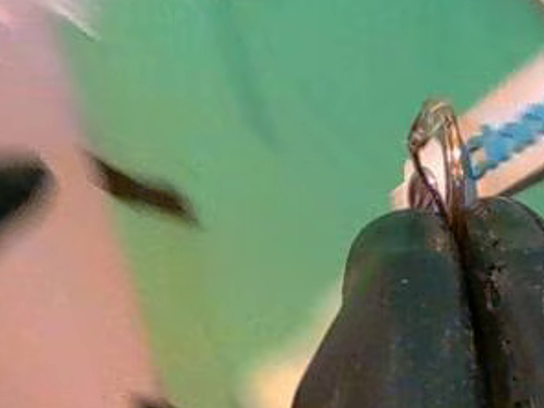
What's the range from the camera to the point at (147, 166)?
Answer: 33 cm.
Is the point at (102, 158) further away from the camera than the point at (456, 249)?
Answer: Yes.
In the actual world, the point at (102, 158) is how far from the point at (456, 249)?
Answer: 30 cm.
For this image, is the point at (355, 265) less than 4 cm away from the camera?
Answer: No.
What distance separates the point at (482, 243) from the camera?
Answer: 8 cm.
